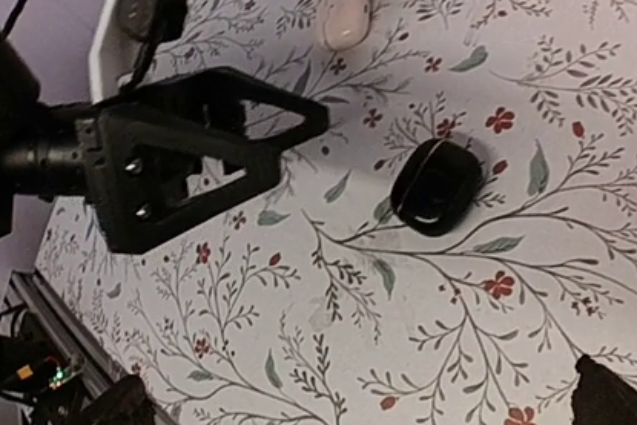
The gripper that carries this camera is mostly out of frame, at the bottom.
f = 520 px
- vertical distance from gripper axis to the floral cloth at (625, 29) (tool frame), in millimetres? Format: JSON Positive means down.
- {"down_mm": -28}
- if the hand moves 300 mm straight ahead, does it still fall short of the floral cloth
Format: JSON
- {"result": false}
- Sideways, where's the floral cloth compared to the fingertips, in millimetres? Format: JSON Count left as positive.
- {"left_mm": -156}
